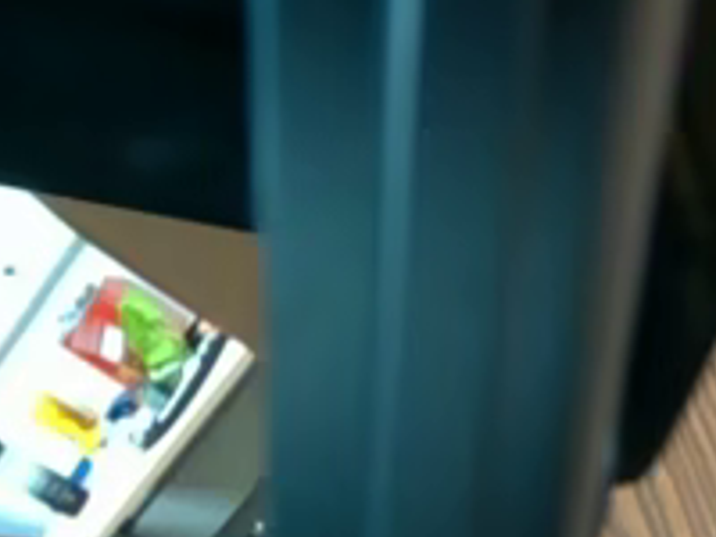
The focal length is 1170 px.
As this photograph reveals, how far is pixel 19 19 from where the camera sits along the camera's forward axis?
0.116 m

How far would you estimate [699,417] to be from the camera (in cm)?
53.9

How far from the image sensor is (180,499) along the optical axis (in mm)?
2463

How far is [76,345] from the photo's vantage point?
2443mm

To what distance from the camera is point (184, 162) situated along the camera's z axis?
0.390ft

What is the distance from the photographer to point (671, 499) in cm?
51.8

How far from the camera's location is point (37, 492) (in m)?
2.412

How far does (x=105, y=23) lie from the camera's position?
0.117 m
